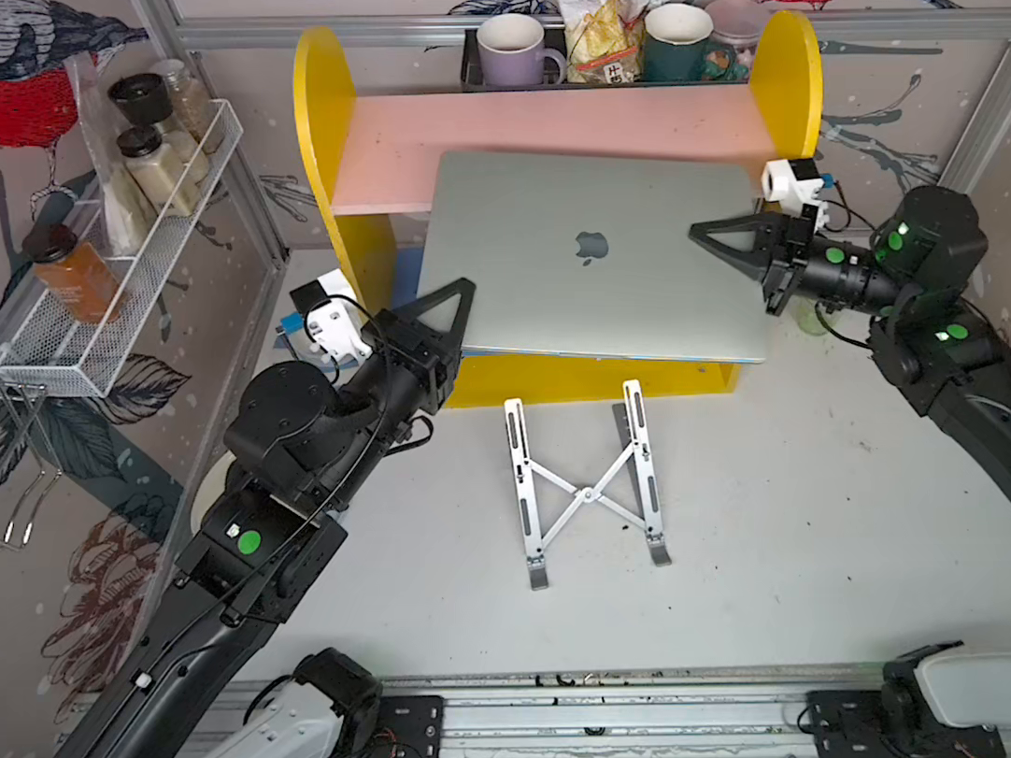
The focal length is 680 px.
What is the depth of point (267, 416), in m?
0.427
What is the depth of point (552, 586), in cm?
84.5
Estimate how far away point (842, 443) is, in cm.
99.1
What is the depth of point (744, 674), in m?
0.807
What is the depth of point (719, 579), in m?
0.862
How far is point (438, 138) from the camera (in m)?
0.777
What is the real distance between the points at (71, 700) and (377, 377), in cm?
61.7
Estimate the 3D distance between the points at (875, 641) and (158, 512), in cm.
94.5
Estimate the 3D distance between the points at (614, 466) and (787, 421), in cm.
29.4
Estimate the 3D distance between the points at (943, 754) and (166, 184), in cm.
105.5
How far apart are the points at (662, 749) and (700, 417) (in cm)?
42.7
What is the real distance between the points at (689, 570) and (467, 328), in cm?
49.1
